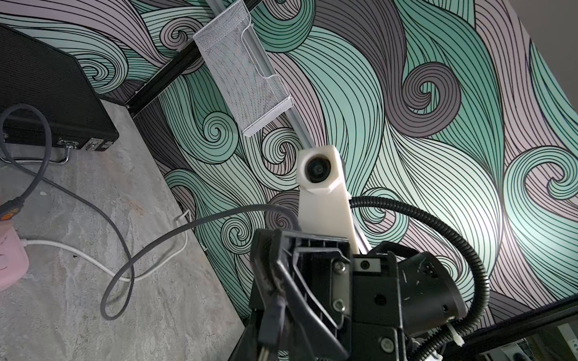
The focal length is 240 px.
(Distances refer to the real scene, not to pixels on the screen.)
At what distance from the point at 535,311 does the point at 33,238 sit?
41.53 inches

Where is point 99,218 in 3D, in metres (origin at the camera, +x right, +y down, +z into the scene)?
(-0.370, 0.069, 0.433)

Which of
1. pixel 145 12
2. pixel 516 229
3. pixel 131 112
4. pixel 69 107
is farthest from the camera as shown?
pixel 131 112

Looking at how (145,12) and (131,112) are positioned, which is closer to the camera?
(145,12)

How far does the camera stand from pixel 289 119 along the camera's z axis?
25.76 inches

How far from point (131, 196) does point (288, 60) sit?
523 millimetres

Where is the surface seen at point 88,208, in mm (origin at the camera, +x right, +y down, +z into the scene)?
(-383, 50, 424)

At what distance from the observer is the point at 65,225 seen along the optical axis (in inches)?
14.64

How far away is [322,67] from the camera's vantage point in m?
0.666

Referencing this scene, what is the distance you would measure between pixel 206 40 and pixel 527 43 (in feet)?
2.486

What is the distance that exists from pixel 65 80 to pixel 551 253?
3.739ft

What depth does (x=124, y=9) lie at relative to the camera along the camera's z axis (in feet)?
1.705

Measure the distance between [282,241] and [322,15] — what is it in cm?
71.2

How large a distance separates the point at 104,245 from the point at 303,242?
18.33 inches

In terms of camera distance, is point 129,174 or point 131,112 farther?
point 131,112

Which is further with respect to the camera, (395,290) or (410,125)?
(410,125)

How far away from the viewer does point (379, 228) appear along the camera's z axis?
0.656 m

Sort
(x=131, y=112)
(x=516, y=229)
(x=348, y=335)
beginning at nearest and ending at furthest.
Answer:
(x=348, y=335) < (x=516, y=229) < (x=131, y=112)

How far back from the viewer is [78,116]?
437 mm

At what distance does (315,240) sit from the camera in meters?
0.130

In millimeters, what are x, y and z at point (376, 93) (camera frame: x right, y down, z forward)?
(226, -208, 649)

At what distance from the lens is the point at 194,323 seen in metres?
0.498

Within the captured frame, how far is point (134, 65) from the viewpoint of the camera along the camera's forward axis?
0.645 meters
